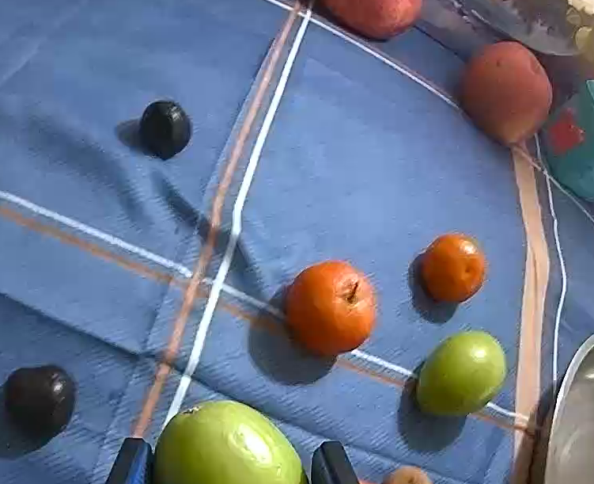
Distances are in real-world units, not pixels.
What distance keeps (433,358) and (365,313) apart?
52 mm

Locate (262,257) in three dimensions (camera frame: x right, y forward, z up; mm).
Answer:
(-15, 221, -7)

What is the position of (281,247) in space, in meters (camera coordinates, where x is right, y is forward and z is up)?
(-0.007, 0.230, -0.003)

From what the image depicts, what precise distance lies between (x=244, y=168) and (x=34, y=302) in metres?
0.121

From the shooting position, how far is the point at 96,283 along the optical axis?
0.601ft

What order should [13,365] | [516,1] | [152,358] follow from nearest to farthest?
[13,365]
[152,358]
[516,1]

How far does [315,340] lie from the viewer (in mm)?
201

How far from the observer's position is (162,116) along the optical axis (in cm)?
21.3

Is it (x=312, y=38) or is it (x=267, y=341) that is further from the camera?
(x=312, y=38)

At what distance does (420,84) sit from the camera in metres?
0.351

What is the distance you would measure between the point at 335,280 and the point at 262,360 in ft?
0.150

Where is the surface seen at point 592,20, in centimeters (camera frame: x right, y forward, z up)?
(27.4, 35.3, 21.2)

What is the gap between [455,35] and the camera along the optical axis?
400 millimetres

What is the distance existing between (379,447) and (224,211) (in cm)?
13.2

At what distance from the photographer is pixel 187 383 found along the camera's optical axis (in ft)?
0.599

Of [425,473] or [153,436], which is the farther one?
[425,473]

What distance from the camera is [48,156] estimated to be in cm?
19.7

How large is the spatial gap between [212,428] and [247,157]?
16.6 centimetres

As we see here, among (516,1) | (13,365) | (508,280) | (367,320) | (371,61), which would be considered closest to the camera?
(13,365)

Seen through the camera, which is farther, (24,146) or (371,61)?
(371,61)

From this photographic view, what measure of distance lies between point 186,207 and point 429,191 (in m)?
0.156

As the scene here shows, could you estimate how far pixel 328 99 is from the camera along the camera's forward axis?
0.954 ft

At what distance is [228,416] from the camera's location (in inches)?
4.18
